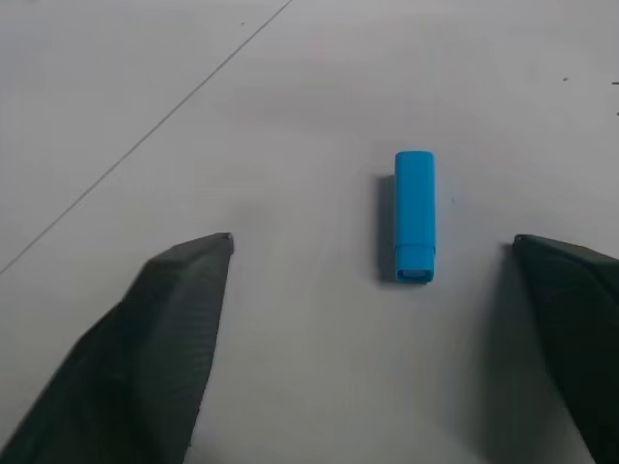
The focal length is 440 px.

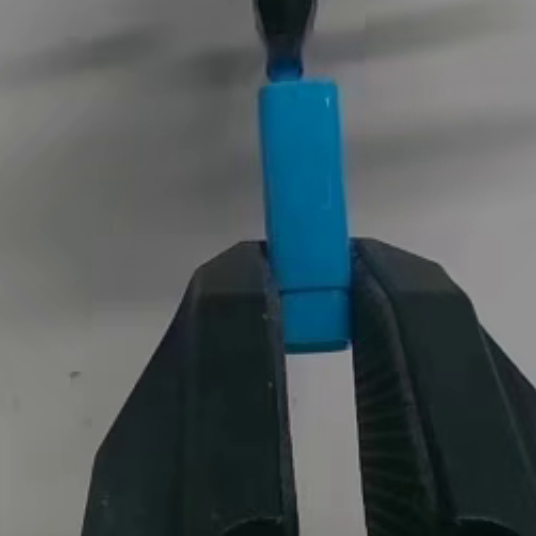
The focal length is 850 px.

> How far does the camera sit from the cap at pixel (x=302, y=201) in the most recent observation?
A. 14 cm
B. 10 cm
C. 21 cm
B
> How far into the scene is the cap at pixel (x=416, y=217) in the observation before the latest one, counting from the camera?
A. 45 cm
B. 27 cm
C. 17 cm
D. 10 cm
D
